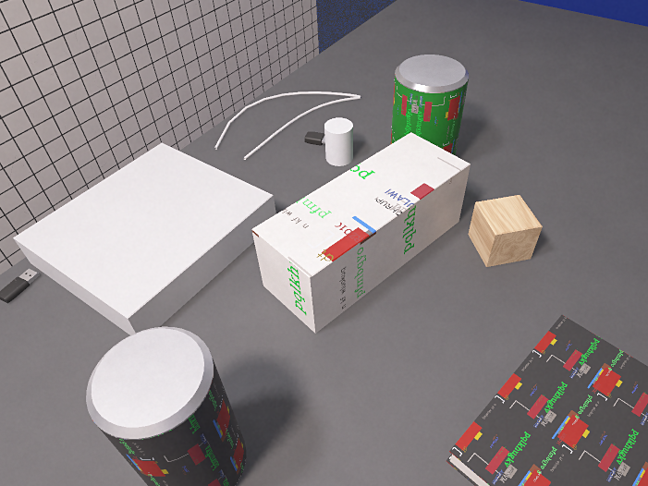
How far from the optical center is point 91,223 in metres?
0.484

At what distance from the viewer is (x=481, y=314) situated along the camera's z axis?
43.5 centimetres

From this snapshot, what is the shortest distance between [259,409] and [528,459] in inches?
7.56

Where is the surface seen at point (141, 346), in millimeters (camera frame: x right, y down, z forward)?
(-100, 57, 285)

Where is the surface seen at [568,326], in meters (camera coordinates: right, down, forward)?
(0.196, 0.067, 0.401)

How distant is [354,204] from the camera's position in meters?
0.430

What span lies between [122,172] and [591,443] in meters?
0.484

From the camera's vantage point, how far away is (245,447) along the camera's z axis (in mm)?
357

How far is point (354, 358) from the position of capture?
1.350 feet

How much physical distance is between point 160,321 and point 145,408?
0.188 m

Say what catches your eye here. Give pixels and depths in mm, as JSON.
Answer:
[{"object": "can", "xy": [429, 100], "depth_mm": 495}, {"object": "block", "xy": [504, 230], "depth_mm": 442}]

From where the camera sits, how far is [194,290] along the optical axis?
1.512 feet

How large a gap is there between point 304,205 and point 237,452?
0.653ft

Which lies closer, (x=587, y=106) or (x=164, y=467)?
(x=164, y=467)

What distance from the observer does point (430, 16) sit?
2.833 ft

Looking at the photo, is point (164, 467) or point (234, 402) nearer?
point (164, 467)

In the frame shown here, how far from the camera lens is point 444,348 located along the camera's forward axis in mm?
413

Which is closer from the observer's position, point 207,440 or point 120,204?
point 207,440
